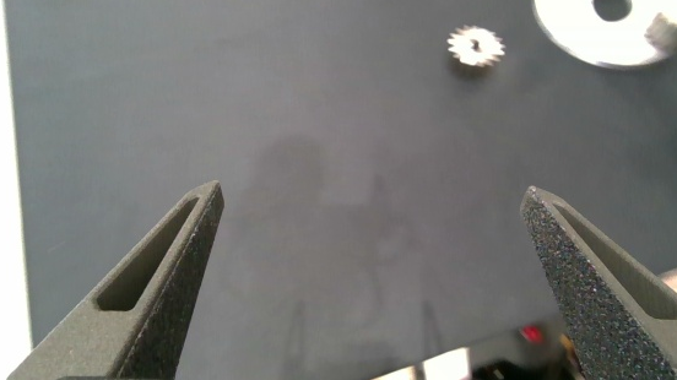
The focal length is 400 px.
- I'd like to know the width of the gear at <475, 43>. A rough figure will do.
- Maybe 5cm.
